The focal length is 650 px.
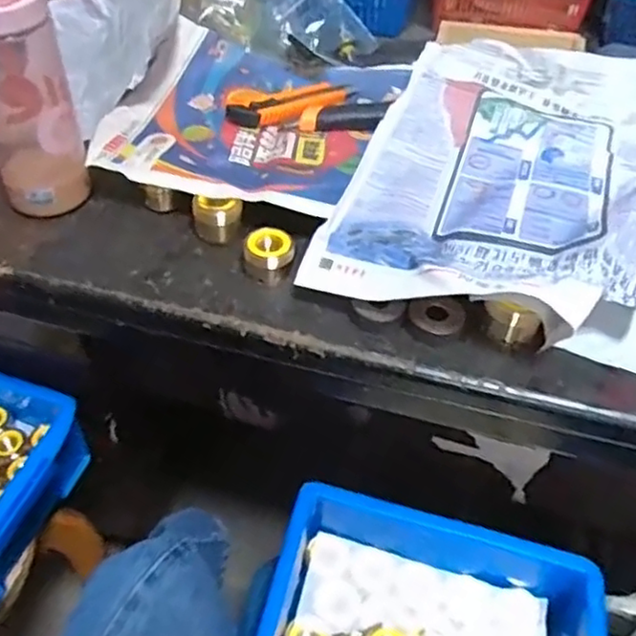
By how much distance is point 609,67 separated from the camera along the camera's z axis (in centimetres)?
66.7

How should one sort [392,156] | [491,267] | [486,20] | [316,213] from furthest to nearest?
[486,20]
[392,156]
[316,213]
[491,267]

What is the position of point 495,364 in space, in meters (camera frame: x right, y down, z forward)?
(0.123, 0.032, 0.471)

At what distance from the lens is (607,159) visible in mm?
588

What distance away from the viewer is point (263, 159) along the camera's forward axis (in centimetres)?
59.7

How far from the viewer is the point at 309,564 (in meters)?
0.622

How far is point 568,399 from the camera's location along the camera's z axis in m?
0.458

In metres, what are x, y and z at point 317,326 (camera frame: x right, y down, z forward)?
(-0.002, 0.006, 0.486)

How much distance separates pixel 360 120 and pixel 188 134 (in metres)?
0.166

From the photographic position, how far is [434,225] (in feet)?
1.709

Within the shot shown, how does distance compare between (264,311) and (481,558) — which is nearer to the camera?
(264,311)

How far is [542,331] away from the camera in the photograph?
18.78 inches

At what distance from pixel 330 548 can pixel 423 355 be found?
26.1cm

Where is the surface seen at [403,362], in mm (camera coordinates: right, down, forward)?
(59, 31, 469)

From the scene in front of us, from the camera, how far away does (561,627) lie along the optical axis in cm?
60.0

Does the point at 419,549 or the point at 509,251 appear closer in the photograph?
the point at 509,251

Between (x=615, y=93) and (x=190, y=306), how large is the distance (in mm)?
478

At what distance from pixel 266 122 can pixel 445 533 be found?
419mm

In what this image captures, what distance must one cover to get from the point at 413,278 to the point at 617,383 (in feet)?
0.511

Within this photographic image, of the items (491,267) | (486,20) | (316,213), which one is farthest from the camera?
(486,20)

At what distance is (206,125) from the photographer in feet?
2.056

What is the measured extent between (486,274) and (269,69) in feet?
1.329

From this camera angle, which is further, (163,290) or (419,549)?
(419,549)
